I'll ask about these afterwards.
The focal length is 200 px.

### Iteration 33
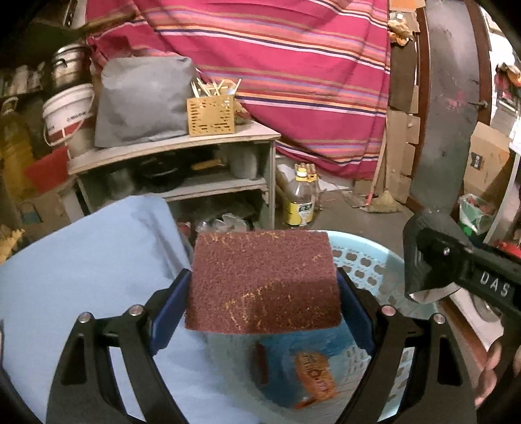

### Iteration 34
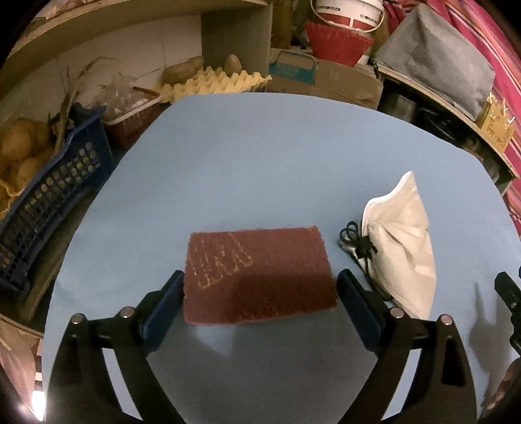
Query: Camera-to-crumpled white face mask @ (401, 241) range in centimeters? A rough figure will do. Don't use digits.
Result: eleven centimetres
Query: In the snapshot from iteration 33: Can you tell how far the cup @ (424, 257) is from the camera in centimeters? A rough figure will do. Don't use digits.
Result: twelve centimetres
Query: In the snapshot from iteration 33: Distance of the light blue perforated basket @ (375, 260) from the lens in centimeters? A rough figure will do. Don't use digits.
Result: twenty-five centimetres
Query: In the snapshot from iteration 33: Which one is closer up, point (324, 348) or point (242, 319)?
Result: point (242, 319)
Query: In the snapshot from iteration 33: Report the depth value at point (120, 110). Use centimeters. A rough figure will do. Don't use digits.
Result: fifty-three centimetres
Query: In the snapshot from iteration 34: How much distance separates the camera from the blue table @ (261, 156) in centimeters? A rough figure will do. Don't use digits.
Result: nineteen centimetres
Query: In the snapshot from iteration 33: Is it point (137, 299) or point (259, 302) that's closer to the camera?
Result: point (259, 302)
